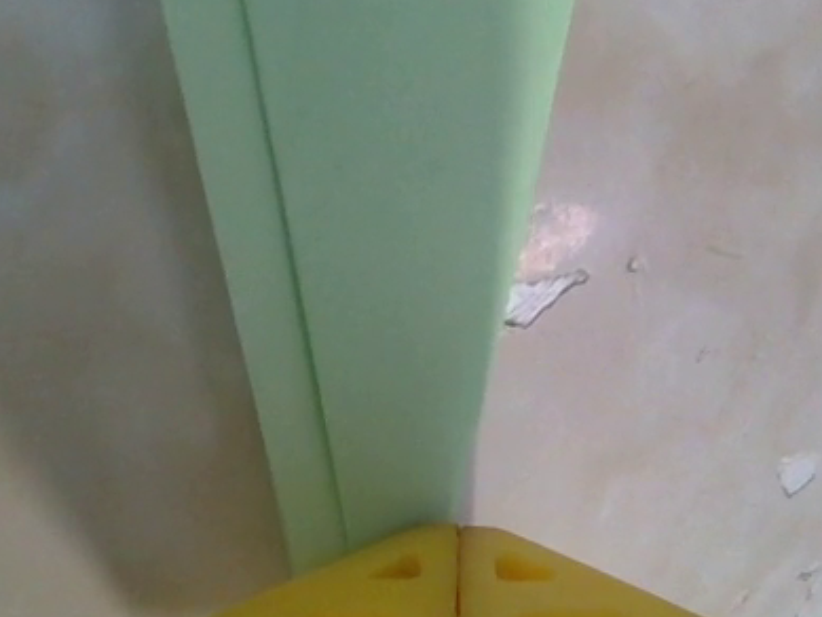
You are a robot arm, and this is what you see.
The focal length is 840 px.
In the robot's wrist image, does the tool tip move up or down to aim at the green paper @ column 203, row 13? up
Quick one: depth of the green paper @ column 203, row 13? 6.5 cm
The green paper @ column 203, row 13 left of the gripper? yes
